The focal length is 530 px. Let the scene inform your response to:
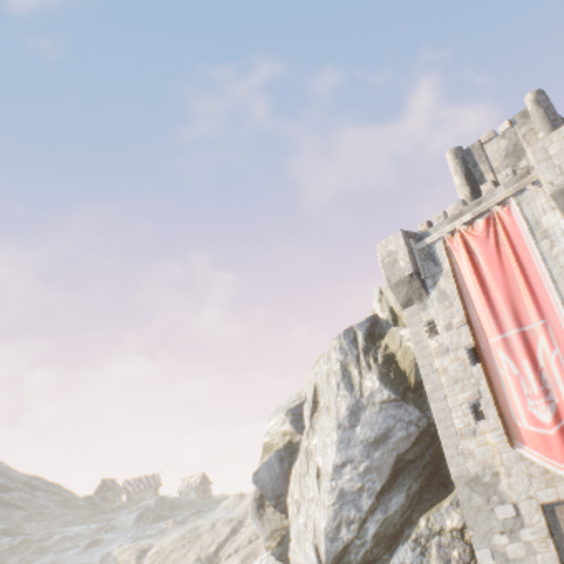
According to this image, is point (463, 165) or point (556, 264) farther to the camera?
point (463, 165)

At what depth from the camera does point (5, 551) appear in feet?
263

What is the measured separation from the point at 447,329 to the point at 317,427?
10.0 metres

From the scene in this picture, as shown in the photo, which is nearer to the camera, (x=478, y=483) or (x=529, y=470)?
(x=529, y=470)

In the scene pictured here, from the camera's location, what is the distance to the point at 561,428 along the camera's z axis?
15942 mm

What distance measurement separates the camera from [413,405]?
22436 mm

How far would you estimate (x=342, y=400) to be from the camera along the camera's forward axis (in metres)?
24.4

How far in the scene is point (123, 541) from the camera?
77.3m

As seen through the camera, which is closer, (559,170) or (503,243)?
(559,170)

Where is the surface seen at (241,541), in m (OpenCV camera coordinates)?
(-3.56, 26.17, 57.89)

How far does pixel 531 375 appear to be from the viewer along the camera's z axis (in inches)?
658

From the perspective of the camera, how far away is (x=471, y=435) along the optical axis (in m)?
18.6

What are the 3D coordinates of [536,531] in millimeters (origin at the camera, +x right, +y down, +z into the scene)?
(8145, 7865, 16624)

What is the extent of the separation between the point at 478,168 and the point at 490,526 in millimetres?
15689

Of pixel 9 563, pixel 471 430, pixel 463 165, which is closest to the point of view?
pixel 471 430

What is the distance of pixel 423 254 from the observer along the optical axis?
817 inches

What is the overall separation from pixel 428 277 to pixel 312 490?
11.7 meters

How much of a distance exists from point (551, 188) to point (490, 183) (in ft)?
8.82

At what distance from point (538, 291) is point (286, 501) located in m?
20.4

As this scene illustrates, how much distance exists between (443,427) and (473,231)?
734 cm

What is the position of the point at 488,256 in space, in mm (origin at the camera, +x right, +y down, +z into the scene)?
(7493, -934, 18252)

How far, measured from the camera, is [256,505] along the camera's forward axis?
34770 mm

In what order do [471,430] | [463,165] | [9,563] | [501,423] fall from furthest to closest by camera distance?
[9,563]
[463,165]
[471,430]
[501,423]
